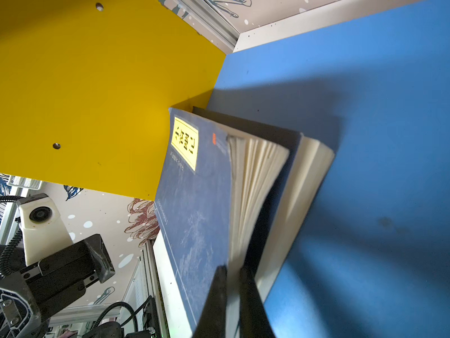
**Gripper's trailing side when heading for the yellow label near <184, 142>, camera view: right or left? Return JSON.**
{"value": "right"}

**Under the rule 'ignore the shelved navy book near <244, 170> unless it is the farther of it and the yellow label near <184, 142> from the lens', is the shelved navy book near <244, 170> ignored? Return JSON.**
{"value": "yes"}

